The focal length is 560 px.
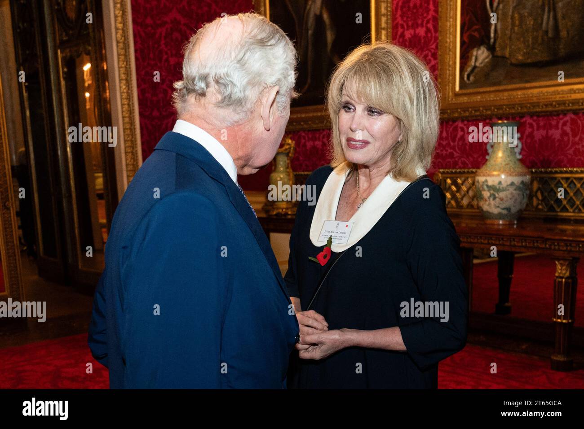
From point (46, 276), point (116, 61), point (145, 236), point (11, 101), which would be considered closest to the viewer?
point (145, 236)

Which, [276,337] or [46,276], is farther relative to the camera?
[46,276]

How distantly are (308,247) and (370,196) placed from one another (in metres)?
0.29

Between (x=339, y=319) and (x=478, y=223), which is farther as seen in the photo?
(x=478, y=223)

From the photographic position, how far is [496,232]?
379cm

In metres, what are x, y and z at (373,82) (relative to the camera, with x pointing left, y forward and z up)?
(-0.27, 1.84, 0.44)

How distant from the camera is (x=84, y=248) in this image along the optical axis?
664 cm

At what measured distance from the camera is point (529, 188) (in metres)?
4.21

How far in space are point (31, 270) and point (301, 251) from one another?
7.38 metres

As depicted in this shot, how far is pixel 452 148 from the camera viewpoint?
4.88m

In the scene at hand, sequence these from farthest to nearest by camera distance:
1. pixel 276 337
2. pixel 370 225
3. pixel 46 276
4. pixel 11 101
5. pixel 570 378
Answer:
1. pixel 11 101
2. pixel 46 276
3. pixel 570 378
4. pixel 370 225
5. pixel 276 337

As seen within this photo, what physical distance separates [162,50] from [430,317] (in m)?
4.99

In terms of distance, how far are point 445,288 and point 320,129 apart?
4357 millimetres

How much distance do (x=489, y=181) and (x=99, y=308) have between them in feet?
10.5

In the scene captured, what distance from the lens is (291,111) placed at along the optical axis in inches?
241

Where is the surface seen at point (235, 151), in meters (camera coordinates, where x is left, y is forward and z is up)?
(0.12, 1.22, 0.14)

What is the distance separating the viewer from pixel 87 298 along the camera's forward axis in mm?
6512

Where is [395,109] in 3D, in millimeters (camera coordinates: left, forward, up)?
(-343, 1846, 348)

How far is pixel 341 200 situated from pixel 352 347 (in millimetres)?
543

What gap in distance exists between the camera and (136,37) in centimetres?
574

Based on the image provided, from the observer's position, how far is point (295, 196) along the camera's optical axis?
5.75 metres

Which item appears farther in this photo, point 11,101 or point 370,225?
point 11,101

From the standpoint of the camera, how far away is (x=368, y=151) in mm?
1908
